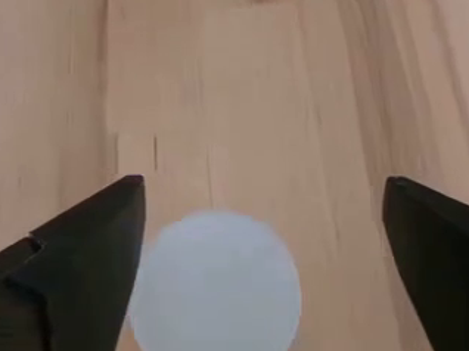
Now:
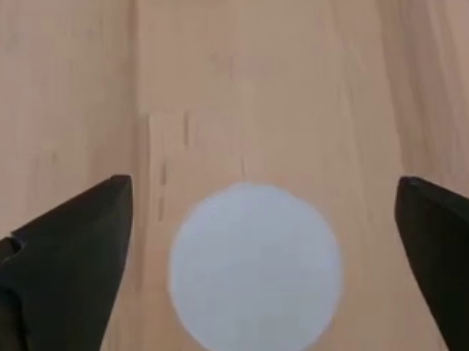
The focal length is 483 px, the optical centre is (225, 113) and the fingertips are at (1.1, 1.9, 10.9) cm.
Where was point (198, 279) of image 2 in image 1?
[160, 303]
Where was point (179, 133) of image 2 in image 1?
[148, 157]
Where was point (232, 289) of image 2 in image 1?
[194, 313]
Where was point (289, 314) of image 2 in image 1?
[250, 337]
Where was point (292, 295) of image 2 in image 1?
[253, 317]
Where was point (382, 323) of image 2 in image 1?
[349, 338]
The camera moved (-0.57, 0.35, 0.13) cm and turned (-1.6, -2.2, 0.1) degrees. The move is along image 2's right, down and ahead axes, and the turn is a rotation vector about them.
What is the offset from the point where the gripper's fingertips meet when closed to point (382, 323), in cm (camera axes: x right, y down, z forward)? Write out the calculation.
Match in image 1: (349, 338)
Lens distortion: small, but the shift is too small to rely on once the turn is undone
Depth ≈ 17.8 cm
Right of the camera = (x - centre x) * depth / focal length = (382 - 225) * 17.8 / 483 = 5.8 cm
Down from the camera = (y - centre y) * depth / focal length = (323 - 113) * 17.8 / 483 = 7.7 cm
Offset = (right, down, depth) - fingertips = (5.8, 7.7, 17.8) - (1.1, 1.9, 10.9) = (4.7, 5.8, 6.9) cm
Would closing now pinch that exact spot? no
